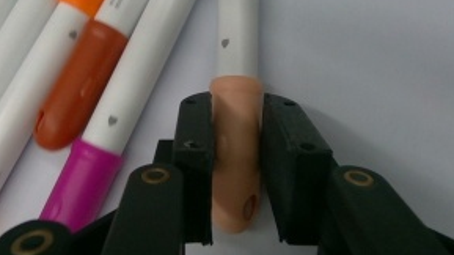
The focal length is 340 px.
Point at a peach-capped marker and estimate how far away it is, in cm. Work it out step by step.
Location: (236, 88)
Edges: (217, 70), (256, 70)
Span in the image = 256 - 217 = 39 px
Actual span ≈ 1.1 cm
Distance from the camera = focal length · actual span / span in the image = 340 · 1.1 / 39 = 9.6 cm
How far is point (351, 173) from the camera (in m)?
0.07
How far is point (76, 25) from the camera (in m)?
0.13
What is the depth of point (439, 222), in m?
0.11
